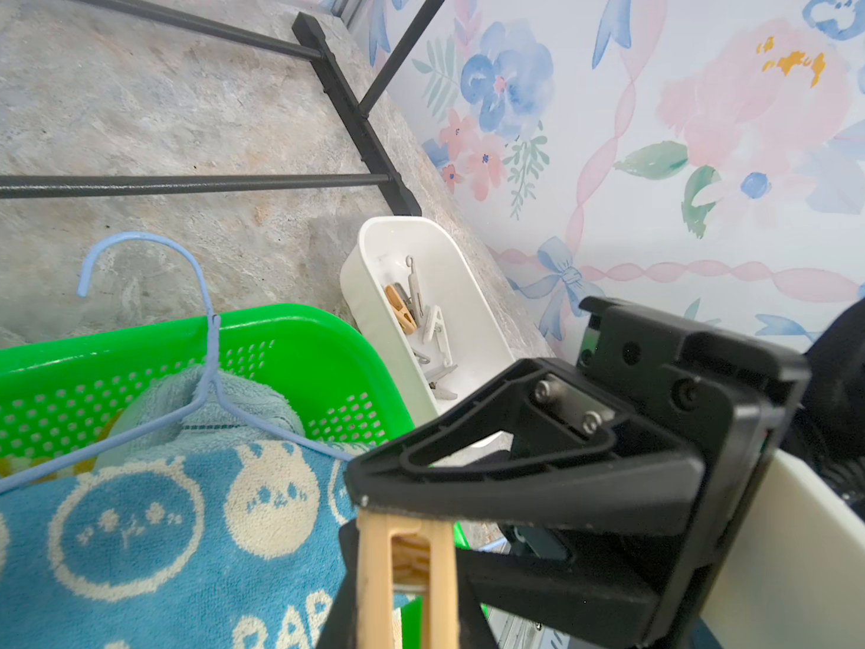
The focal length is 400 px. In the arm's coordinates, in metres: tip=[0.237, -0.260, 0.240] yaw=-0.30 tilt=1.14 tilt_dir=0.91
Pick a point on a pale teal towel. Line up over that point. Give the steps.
Pale teal towel: pixel (226, 400)
Where the gripper would land: (257, 602)
Gap right in the image ≈ -0.031 m
Gap up in the image ≈ 0.085 m
Image right, in the arm's axes = (cos(yaw), sin(yaw)) = (cos(-0.30), sin(-0.30)) = (0.955, -0.296)
Image up, in the arm's axes = (-sin(yaw), cos(yaw)) = (0.296, 0.955)
Move = gap right × image right + gap up × image up = -0.031 × (0.955, -0.296) + 0.085 × (0.296, 0.955) = (-0.004, 0.090) m
Target = tip + move = (0.237, -0.260) + (-0.004, 0.090) = (0.233, -0.170) m
Length of the move = √((-0.004)² + 0.090²) = 0.090 m
Lined up before moving (within 0.02 m)? 0.090 ≥ 0.02, so no
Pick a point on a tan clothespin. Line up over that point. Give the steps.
Tan clothespin: pixel (370, 612)
Where the gripper would land: (257, 602)
Gap right in the image ≈ -0.023 m, ignoring height (the point only appears right of the landing spot because of the viewpoint)
Gap up in the image ≈ -0.006 m
Image right, in the arm's axes = (cos(yaw), sin(yaw)) = (cos(-0.30), sin(-0.30)) = (0.955, -0.296)
Image up, in the arm's axes = (-sin(yaw), cos(yaw)) = (0.296, 0.955)
Move = gap right × image right + gap up × image up = -0.023 × (0.955, -0.296) + (-0.006) × (0.296, 0.955) = (-0.024, 0.001) m
Target = tip + move = (0.237, -0.260) + (-0.024, 0.001) = (0.213, -0.259) m
Length of the move = √((-0.024)² + 0.001²) = 0.024 m
Lined up before moving (within 0.02 m)? 0.024 ≥ 0.02, so no
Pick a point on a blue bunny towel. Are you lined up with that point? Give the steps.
Blue bunny towel: pixel (105, 553)
Where the gripper would land: (257, 602)
Gap right in the image ≈ -0.060 m
Gap up in the image ≈ 0.013 m
Image right, in the arm's axes = (cos(yaw), sin(yaw)) = (cos(-0.30), sin(-0.30)) = (0.955, -0.296)
Image up, in the arm's axes = (-sin(yaw), cos(yaw)) = (0.296, 0.955)
Move = gap right × image right + gap up × image up = -0.060 × (0.955, -0.296) + 0.013 × (0.296, 0.955) = (-0.053, 0.030) m
Target = tip + move = (0.237, -0.260) + (-0.053, 0.030) = (0.184, -0.230) m
Length of the move = √((-0.053)² + 0.030²) = 0.061 m
Lined up (within 0.02 m)? 0.061 ≥ 0.02, so no
